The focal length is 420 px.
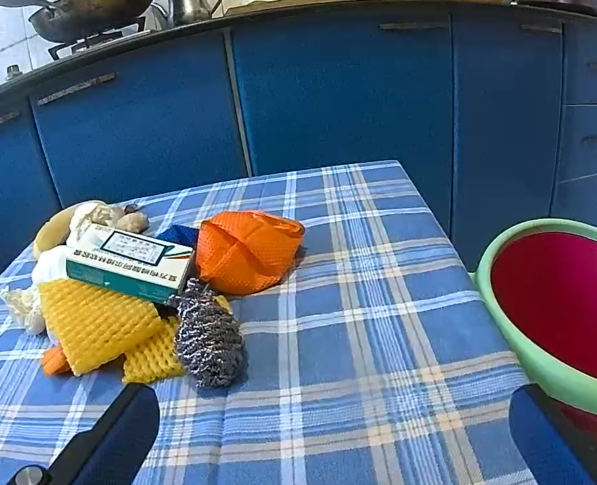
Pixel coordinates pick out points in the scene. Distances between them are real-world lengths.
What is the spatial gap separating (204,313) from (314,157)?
609mm

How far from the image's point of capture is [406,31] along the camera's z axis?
2.435 feet

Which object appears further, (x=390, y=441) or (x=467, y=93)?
(x=467, y=93)

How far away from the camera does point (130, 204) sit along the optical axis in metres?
0.582

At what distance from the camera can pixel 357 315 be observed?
0.293 meters

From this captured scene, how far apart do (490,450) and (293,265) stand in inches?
9.06

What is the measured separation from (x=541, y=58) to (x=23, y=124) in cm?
115.8

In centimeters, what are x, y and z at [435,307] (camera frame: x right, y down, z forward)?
(9.9, 4.6, 28.7)

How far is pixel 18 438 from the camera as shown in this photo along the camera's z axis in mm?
221

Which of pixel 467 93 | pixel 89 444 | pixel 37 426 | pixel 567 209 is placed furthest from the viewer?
pixel 567 209

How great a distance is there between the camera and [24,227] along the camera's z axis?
0.698 m

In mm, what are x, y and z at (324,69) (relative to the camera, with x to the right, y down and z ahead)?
(43, -329, 742)

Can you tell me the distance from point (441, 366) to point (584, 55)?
112.3 cm

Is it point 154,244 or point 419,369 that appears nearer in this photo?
point 419,369

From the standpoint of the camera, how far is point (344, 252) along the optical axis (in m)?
0.372

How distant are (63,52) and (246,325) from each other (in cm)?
89.8

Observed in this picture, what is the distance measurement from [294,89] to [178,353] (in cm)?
61.7

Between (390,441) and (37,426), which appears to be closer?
(390,441)

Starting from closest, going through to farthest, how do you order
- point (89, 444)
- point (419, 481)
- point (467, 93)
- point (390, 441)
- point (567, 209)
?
point (89, 444), point (419, 481), point (390, 441), point (467, 93), point (567, 209)

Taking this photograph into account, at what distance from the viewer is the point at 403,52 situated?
76.2 centimetres

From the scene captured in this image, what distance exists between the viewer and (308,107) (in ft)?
2.517

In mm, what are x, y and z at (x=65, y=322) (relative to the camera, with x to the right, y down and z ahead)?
(-161, 52, 249)

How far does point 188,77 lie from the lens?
2.245 ft
